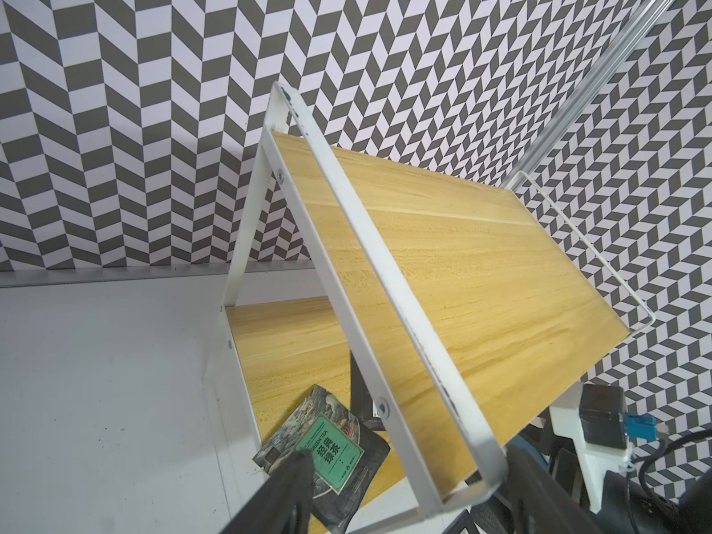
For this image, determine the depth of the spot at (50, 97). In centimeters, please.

around 30.1cm

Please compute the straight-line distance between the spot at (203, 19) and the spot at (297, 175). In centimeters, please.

around 24.6cm

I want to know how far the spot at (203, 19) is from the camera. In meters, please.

around 0.300m

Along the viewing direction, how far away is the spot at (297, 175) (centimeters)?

around 16.0cm

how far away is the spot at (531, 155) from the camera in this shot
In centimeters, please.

around 68.3cm

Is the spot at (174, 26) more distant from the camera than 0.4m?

no

